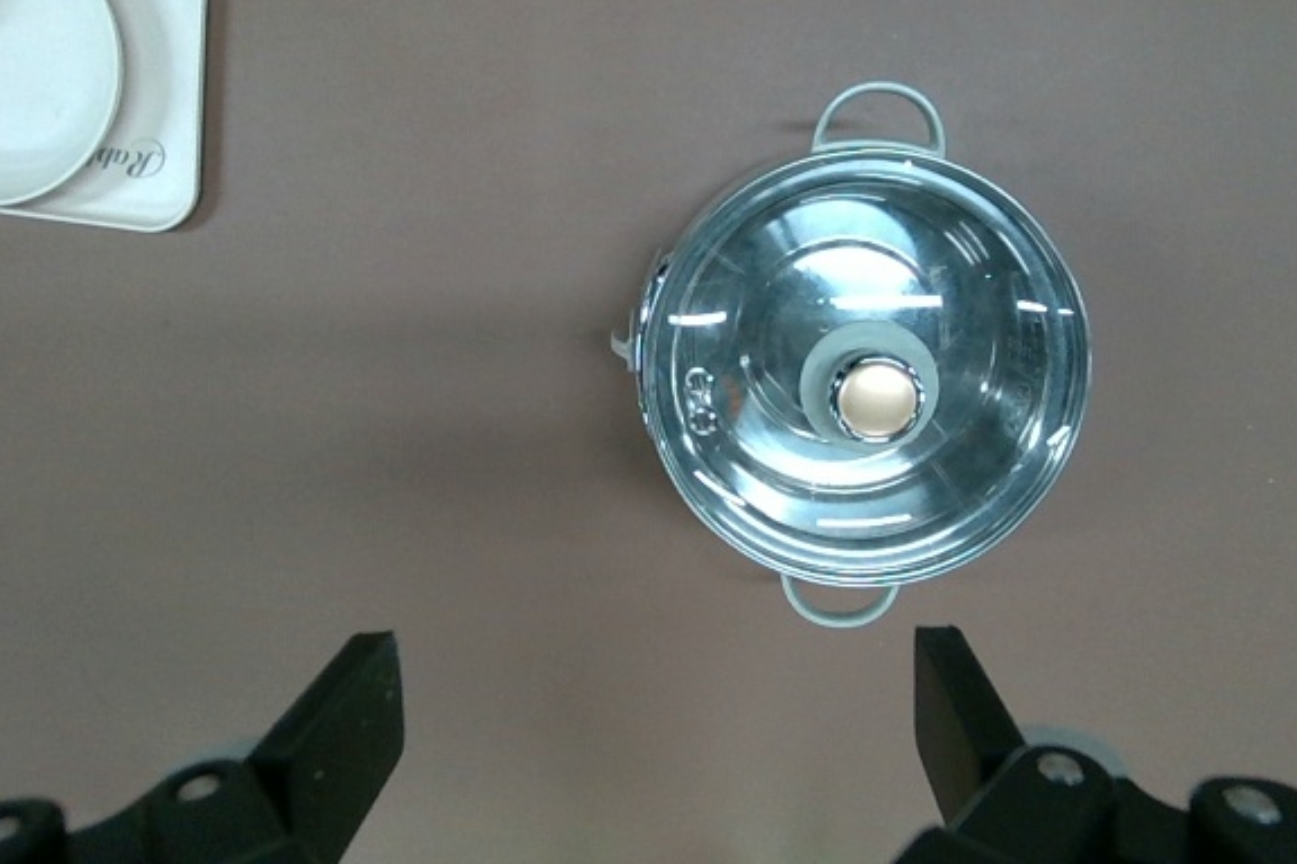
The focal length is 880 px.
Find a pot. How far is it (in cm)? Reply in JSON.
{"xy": [869, 391], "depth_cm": 42.3}
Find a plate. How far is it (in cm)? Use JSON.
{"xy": [34, 53], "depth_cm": 58.7}
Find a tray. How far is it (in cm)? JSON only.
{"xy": [170, 10], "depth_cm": 58.2}
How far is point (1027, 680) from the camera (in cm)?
63.7
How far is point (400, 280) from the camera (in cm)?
60.8
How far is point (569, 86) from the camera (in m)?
0.585
